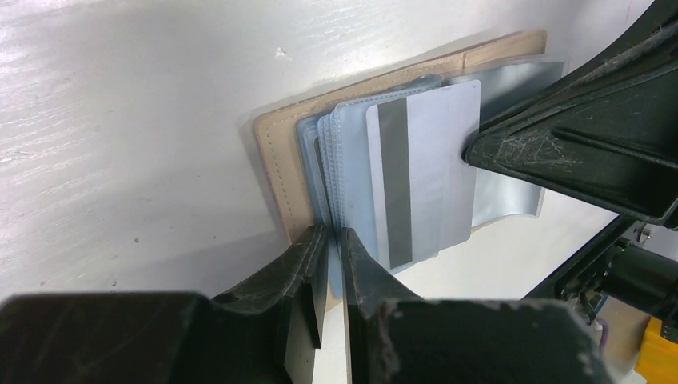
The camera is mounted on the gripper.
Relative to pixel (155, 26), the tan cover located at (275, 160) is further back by 1.3 inches.
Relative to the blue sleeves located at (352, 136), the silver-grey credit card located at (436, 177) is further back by 1.1 inches.
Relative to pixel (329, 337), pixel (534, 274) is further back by 4.7 inches.
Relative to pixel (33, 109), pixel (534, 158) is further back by 2.2 inches.
